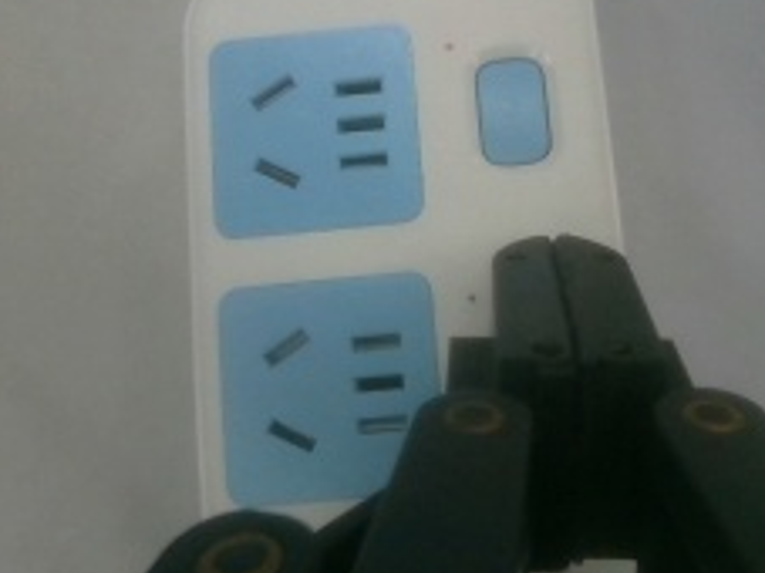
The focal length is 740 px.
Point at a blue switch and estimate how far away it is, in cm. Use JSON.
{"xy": [513, 106], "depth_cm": 12.0}
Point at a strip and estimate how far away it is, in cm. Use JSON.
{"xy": [379, 123], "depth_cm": 12.0}
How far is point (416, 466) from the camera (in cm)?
6.4
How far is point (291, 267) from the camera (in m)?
0.117
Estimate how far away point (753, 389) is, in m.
0.142
